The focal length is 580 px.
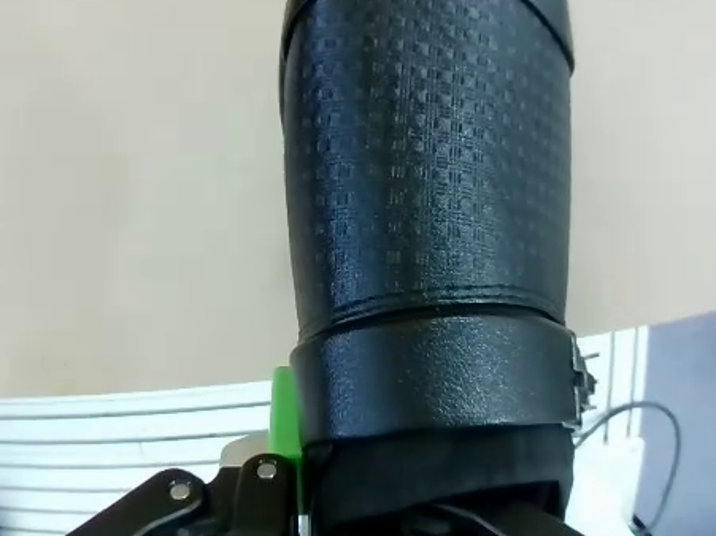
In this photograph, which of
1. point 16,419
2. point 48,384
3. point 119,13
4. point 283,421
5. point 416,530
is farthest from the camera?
point 16,419

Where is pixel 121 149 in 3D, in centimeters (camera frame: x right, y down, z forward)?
(-15.0, -7.5, 34.1)

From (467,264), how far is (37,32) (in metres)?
0.349

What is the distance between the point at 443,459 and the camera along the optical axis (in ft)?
0.317

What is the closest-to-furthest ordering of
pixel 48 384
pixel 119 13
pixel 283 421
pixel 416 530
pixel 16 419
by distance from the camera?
pixel 416 530
pixel 283 421
pixel 119 13
pixel 48 384
pixel 16 419

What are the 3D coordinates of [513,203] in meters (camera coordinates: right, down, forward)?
(0.030, -0.012, 0.108)

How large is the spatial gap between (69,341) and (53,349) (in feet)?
0.049

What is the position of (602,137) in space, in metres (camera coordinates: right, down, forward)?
(0.172, -0.089, 0.371)

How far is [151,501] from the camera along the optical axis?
9.6 cm

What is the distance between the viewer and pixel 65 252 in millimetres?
351

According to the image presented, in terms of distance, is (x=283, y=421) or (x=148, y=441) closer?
(x=283, y=421)

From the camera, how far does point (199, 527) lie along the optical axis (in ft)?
0.319

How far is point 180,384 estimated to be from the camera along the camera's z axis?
1.244 feet

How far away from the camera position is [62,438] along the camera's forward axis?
20.60 inches

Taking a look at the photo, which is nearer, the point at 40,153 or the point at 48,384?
the point at 40,153

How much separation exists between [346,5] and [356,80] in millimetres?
17

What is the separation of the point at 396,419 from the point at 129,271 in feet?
1.001

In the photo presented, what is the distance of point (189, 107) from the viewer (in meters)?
0.339

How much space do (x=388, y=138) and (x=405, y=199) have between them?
0.039 ft

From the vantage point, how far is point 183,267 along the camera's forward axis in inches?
14.23

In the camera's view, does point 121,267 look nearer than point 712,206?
Yes

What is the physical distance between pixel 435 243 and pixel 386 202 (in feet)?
0.039

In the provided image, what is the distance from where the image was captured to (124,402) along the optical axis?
0.521 meters
